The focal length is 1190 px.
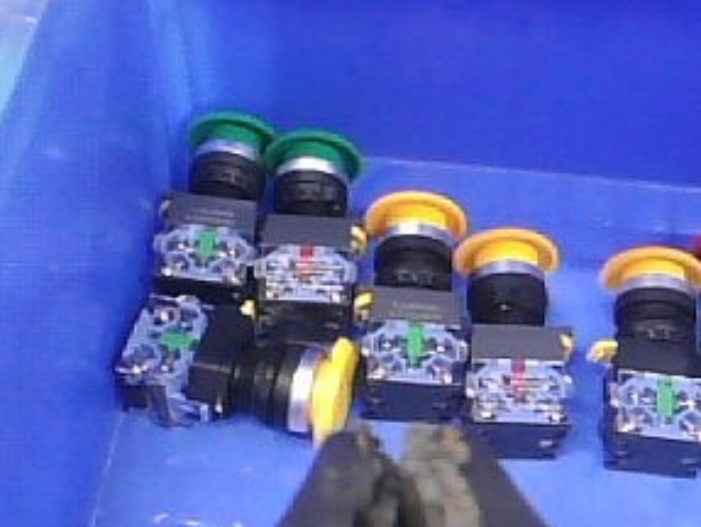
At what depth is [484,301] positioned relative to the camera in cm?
41.9

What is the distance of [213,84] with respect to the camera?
1.517 feet

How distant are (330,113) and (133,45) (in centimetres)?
10.1

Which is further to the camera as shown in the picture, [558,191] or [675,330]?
[558,191]

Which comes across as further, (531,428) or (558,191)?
(558,191)

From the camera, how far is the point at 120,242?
39.9 centimetres

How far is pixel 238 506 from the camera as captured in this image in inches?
15.70

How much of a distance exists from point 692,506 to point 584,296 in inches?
3.52

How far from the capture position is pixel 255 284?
1.392ft

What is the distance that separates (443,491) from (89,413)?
0.295 metres

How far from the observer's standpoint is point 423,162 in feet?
1.605

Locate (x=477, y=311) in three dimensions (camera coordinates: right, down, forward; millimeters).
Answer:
(45, 17, 420)

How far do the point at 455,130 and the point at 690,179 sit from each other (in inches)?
3.86

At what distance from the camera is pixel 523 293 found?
41.7cm

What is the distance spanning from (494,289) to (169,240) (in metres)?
0.117

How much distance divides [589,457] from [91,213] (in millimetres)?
188

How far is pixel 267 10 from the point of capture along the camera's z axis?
435mm

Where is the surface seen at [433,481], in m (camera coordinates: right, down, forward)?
(0.007, 0.019, 0.104)

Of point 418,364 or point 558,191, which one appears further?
point 558,191

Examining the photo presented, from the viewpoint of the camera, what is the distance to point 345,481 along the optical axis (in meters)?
0.105

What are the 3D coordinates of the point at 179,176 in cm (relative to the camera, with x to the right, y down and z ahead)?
(-6.5, -3.3, 45.9)
